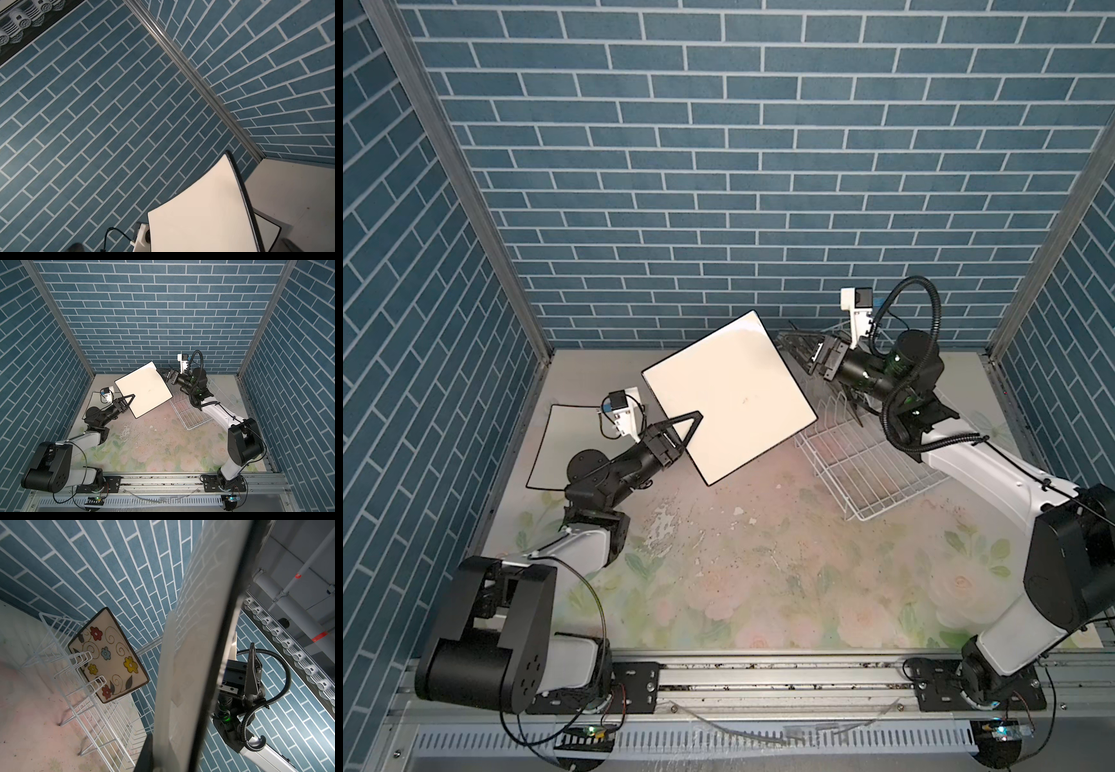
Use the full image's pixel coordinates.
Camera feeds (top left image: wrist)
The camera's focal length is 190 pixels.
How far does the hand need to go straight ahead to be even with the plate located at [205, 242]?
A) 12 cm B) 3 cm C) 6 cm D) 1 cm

C)

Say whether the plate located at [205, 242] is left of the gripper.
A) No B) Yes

A)

